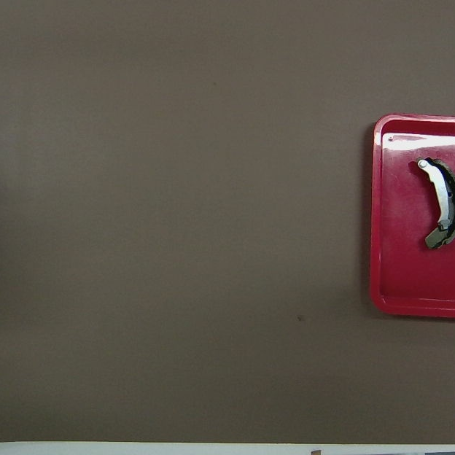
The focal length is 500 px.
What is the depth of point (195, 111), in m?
0.876
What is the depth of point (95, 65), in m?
0.883
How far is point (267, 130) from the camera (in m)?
0.871
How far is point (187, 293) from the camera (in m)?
0.841
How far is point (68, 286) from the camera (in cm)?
84.2
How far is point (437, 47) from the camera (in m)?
0.882
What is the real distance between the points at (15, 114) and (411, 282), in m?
0.738
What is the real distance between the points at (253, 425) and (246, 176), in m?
0.412
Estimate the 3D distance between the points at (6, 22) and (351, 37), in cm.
61.4
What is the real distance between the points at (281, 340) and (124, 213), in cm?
34.0
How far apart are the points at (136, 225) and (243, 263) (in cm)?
19.2
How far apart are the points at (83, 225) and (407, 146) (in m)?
0.572
